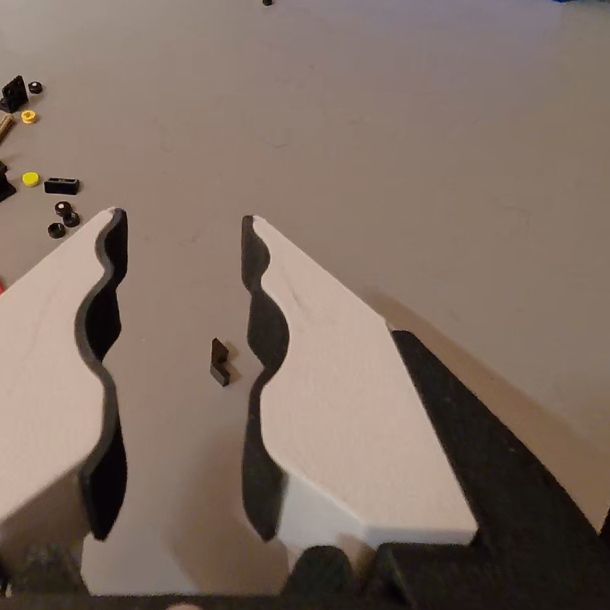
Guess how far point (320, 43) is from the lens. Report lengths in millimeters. 353 millimeters, roughly.
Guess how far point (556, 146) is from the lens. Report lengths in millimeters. 334 millimeters, roughly.
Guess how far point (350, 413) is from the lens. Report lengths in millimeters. 82 millimeters, roughly.
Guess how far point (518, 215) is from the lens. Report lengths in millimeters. 298 millimeters, roughly.
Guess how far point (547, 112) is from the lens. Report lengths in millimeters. 350 millimeters, roughly.
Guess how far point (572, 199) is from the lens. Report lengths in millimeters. 312 millimeters, roughly.
